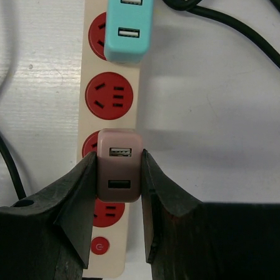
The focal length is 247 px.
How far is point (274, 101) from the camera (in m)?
0.209
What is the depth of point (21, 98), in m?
0.228
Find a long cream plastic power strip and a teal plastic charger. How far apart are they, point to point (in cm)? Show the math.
Long cream plastic power strip: at (110, 71), depth ≈ 18.9 cm
Teal plastic charger: at (128, 21), depth ≈ 13.9 cm
Difference across the image ≈ 2.2 cm
Depth difference = 18.9 - 13.9 = 5.0 cm
Total distance = √(difference across the image² + depth difference²) = √(2.2² + 5.0²) = 5.5 cm
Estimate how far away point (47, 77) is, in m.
0.224
